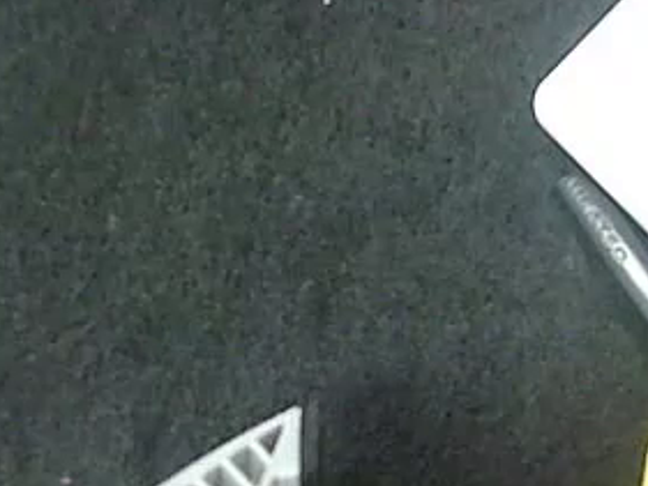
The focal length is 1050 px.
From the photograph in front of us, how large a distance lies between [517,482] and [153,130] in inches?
2.51

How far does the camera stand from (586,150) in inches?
4.95

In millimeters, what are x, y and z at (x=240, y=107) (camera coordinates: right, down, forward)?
(-11, -17, 135)

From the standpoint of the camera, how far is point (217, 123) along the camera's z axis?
0.134 metres

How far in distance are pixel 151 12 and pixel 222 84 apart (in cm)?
1.3

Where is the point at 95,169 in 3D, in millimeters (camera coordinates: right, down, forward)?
(-29, -9, 134)

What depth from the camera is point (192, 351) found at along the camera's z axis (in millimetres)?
131

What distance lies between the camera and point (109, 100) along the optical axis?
0.442ft

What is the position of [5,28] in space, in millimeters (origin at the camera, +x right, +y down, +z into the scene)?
(-40, -27, 136)

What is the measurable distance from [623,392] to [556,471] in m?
0.013

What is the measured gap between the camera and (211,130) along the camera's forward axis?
0.134 m

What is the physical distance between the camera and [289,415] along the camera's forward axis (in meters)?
0.119

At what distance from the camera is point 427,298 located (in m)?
0.132

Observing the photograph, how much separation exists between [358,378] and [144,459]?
2.8 cm

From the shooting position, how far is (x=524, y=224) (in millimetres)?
133

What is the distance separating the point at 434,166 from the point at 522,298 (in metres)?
0.020

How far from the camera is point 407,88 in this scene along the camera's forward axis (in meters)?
0.135

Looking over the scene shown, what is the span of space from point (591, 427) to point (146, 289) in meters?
0.058
